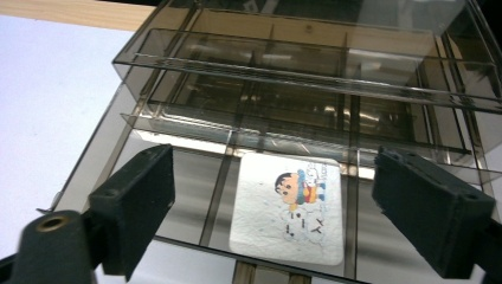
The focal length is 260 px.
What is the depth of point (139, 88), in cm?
17.9
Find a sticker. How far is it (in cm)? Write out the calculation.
Location: (287, 210)
Opposite edges: (234, 203), (341, 213)
Size in pixels = sqrt((341 - 234)^2 + (213 - 203)^2) = 107 px
Actual size ≈ 5.7 cm
Distance from the camera = focal length * actual size / size in pixels = 260 * 5.7 / 107 = 13.9 cm
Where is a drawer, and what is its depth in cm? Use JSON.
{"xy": [195, 195], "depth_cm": 21.9}
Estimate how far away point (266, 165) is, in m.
0.15
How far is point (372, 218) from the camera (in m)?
0.20
